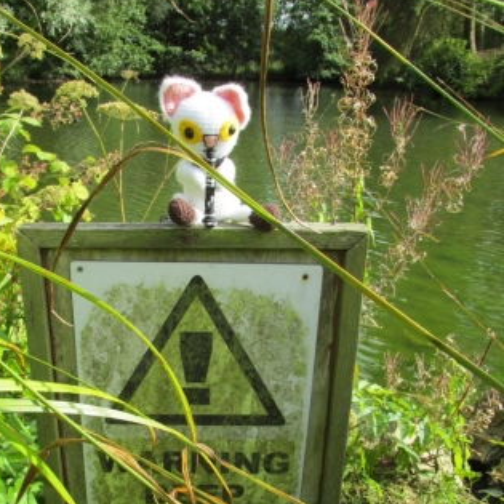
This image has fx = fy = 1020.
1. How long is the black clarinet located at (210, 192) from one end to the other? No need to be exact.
My estimate is 0.1 m.
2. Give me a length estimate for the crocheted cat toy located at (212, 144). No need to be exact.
close to 0.2 m
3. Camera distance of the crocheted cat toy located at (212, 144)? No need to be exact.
1.3 m or so.
